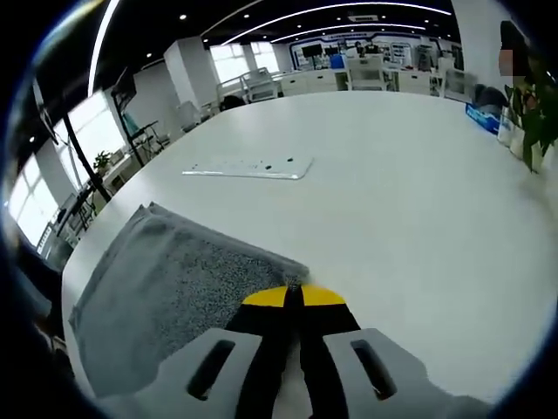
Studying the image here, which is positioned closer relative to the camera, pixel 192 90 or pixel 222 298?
pixel 222 298

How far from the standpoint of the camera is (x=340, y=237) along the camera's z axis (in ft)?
0.50

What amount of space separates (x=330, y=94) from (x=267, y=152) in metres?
0.47

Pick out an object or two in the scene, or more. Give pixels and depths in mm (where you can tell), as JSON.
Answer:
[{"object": "table", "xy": [393, 192], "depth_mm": 174}, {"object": "plant", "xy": [533, 114]}, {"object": "white power strip", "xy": [249, 168], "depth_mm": 286}, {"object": "towel", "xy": [166, 288], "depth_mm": 137}]

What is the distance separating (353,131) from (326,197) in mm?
183

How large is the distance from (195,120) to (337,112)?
10.670ft

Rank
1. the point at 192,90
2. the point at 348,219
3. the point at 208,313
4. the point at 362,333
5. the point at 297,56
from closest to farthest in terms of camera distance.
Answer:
1. the point at 362,333
2. the point at 208,313
3. the point at 348,219
4. the point at 192,90
5. the point at 297,56

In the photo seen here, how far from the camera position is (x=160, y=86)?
3148 mm

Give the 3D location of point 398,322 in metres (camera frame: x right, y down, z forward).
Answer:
(0.074, 0.079, 0.087)

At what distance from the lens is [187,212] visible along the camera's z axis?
240 millimetres

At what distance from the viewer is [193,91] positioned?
3118 millimetres

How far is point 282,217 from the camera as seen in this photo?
7.36 inches

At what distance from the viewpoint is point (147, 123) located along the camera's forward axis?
319.1 centimetres

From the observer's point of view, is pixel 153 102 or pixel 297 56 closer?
pixel 153 102

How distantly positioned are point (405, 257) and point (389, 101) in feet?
1.65

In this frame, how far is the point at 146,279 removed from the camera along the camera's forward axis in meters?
0.15

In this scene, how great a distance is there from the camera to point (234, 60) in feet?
14.10

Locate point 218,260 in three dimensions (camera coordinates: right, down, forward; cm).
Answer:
(-6.4, 5.2, 15.3)
